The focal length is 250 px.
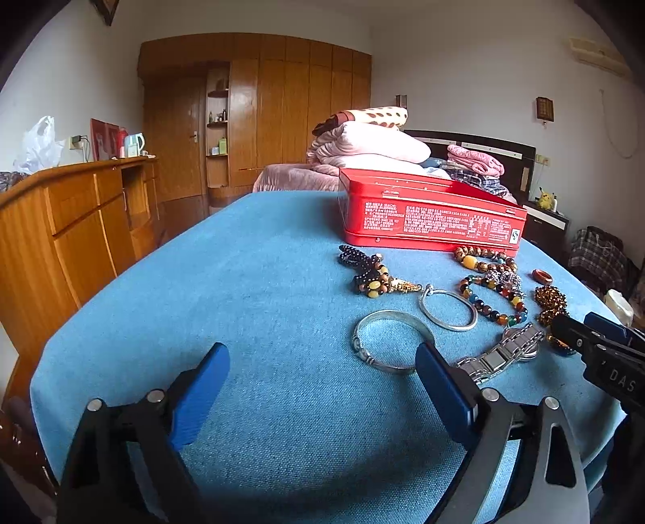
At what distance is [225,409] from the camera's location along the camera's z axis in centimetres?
9.2

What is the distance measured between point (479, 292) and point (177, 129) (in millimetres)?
4047

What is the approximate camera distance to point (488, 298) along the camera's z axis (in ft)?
0.57

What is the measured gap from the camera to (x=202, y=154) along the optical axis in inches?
119.93

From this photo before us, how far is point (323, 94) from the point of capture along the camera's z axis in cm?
302.2

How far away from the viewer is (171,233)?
1.90 meters

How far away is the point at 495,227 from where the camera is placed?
243mm

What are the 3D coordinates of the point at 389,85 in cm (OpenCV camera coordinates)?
(102.8, -293.0, 290.2)

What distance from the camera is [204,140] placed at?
2.94m

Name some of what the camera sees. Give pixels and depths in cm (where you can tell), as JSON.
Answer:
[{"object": "steel watch", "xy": [500, 355], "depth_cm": 11.3}, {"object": "wide silver bangle", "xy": [363, 351]}, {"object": "wooden sideboard", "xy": [81, 226]}, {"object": "thin silver bangle", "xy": [452, 327]}]

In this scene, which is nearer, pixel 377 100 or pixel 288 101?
pixel 288 101

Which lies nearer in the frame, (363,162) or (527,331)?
(527,331)

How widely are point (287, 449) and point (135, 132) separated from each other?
3827 millimetres

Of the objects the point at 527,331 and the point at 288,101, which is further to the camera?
the point at 288,101

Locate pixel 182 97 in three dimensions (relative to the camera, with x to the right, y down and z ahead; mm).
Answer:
(-2075, -2608, 2503)

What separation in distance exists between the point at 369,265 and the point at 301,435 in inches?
5.59

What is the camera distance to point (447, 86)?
6.923 ft

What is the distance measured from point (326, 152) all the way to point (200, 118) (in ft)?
9.38
